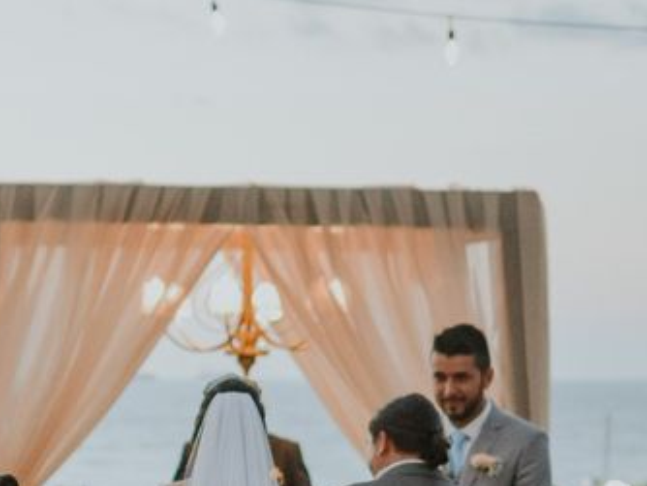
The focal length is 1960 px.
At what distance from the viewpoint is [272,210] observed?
26.9 feet

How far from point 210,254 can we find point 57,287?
664 millimetres

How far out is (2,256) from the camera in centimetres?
810

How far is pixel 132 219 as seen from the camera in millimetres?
8218

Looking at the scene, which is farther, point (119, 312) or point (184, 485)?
point (119, 312)

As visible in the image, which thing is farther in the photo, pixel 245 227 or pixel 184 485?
pixel 245 227

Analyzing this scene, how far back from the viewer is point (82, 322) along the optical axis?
815cm

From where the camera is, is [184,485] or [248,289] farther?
[248,289]

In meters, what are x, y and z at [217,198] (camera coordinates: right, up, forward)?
(-0.44, 0.19, 8.18)

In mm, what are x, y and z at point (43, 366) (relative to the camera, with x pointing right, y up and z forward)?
(-1167, -518, 8125)

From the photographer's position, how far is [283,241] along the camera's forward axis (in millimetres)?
8310

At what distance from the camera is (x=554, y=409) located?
6773cm

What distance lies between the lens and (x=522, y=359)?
8.26 meters

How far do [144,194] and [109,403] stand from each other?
890 millimetres

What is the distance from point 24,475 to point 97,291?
82cm

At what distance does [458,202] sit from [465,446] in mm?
2211

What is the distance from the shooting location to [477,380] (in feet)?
20.4

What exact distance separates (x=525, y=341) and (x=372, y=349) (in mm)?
639

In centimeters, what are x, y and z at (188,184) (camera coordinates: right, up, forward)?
(-56, 24, 818)

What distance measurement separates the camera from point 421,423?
471cm

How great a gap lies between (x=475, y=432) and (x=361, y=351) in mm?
2068
